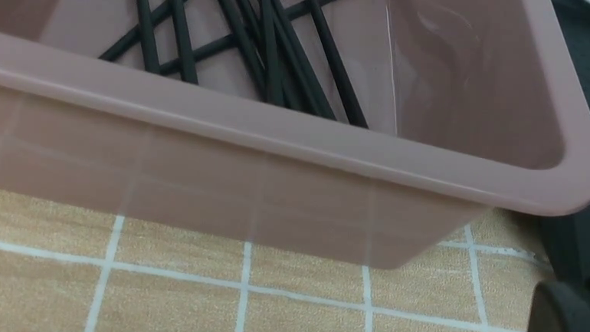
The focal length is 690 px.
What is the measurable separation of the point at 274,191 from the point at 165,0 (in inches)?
6.90

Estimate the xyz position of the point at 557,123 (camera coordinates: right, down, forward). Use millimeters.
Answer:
(90, -15, 235)

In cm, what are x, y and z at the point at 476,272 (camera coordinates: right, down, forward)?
(8.0, 4.7, 30.2)

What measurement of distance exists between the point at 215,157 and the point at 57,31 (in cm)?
15.1

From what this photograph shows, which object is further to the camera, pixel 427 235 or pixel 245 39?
pixel 245 39

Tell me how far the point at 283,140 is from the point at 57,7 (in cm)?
19.6

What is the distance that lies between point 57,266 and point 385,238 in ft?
0.386

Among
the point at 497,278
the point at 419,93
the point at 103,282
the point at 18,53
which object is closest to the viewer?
the point at 18,53

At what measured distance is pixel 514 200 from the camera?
20.2 cm

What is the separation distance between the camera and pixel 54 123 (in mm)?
208

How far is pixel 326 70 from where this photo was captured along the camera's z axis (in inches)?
14.40

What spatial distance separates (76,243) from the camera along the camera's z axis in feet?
0.832

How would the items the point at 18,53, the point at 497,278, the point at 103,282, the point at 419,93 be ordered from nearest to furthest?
the point at 18,53 → the point at 103,282 → the point at 497,278 → the point at 419,93

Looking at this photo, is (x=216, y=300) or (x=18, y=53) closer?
(x=18, y=53)

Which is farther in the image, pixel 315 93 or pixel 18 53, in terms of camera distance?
pixel 315 93

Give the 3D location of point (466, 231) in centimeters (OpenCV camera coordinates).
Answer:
(7.9, 3.0, 31.7)

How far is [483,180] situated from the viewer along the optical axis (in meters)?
0.202

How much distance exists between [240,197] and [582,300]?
0.149 m

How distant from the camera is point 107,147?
0.714 feet

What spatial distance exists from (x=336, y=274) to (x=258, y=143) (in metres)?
0.107

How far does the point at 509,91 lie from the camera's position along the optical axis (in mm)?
270

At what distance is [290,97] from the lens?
1.096 feet

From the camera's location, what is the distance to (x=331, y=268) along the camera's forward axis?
0.280 metres
